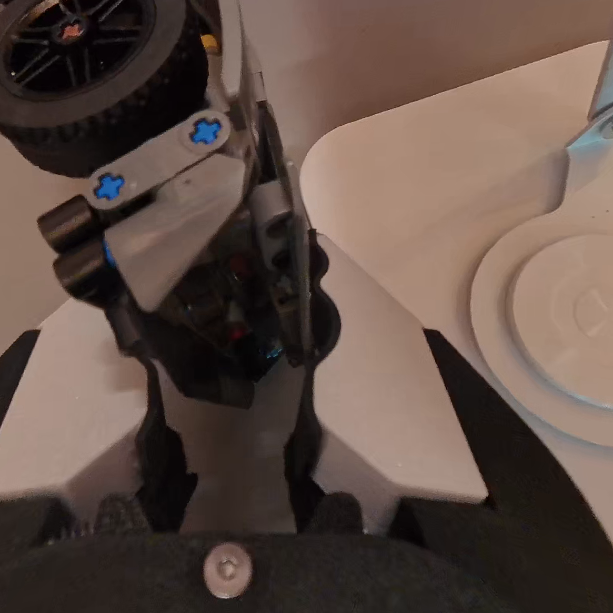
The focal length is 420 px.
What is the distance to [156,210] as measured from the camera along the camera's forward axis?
0.064 metres

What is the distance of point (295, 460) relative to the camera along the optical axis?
0.166 meters

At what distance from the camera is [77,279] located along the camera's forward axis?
6.3 centimetres

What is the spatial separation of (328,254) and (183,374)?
0.173 feet

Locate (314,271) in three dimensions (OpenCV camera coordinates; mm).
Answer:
(2, -11, 128)

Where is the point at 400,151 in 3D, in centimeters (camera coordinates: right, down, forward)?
(4.1, -7.0, 19.5)

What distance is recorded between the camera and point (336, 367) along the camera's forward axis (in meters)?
0.085

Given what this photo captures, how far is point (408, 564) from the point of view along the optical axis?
55 millimetres

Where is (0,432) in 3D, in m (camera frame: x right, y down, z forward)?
(-0.050, 0.021, 0.063)

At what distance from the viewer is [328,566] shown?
5.3 cm

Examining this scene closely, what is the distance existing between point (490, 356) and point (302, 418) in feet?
0.332

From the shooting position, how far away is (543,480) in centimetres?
7.2

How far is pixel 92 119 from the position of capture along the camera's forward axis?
6.8 cm

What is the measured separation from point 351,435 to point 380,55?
8.04 inches

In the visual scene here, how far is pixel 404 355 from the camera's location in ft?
0.298
